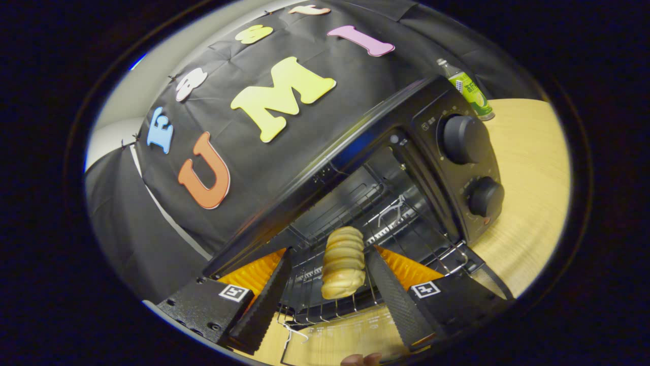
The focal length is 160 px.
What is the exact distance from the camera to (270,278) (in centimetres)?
8.8

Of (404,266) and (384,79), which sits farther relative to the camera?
(384,79)

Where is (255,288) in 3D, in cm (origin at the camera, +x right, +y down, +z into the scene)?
(-4.7, 7.5, 7.4)

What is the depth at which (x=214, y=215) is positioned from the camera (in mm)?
487

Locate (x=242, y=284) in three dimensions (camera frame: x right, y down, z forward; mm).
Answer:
(-56, 74, 75)

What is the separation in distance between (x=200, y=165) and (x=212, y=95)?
14.59 inches

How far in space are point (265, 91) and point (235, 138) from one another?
0.22m

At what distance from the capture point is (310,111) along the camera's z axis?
1.505ft

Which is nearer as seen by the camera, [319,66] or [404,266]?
[404,266]

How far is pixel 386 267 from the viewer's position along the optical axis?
3.90 inches

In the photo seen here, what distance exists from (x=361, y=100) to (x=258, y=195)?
0.47 meters

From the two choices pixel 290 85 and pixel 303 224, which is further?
pixel 290 85

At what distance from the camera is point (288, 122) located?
0.46 meters

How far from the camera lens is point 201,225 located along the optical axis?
0.49 metres

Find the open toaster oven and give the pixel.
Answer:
(406, 168)

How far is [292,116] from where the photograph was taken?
1.517 ft

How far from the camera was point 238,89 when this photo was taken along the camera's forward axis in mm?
460

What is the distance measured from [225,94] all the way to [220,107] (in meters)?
0.07
